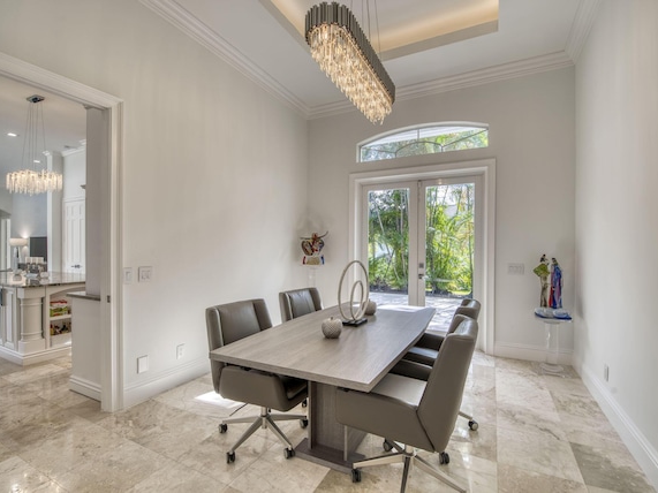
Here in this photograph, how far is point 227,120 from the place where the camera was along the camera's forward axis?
3525 millimetres

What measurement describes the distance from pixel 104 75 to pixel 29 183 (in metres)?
4.16

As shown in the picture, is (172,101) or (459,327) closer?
(459,327)

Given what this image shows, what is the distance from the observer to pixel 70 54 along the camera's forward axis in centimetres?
220

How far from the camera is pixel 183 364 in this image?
308cm

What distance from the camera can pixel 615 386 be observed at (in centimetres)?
242

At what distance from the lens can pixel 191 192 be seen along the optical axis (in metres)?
3.11

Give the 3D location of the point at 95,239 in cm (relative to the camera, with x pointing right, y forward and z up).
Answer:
(-196, 280, 6)

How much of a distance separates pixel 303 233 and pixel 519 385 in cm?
313

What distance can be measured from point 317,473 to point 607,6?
382 centimetres

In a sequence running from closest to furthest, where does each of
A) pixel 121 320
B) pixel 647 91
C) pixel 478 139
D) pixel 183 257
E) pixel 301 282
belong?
pixel 647 91, pixel 121 320, pixel 183 257, pixel 478 139, pixel 301 282

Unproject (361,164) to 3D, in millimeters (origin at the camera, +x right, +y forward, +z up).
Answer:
(433, 4588, 1120)

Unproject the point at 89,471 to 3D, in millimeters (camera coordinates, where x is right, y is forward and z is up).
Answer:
(-1342, 1870, -1260)

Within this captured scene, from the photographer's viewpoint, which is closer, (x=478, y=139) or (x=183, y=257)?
(x=183, y=257)

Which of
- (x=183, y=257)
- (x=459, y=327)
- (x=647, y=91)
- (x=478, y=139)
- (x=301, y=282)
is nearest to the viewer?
(x=459, y=327)

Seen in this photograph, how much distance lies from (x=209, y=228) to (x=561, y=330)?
3800 millimetres

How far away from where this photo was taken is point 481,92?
3.94 meters

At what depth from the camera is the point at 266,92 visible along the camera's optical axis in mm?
4123

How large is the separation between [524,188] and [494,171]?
365 millimetres

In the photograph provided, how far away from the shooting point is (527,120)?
147 inches

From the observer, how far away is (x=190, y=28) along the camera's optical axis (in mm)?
3013

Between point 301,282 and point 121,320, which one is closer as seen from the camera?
point 121,320

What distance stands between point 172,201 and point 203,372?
5.52 feet
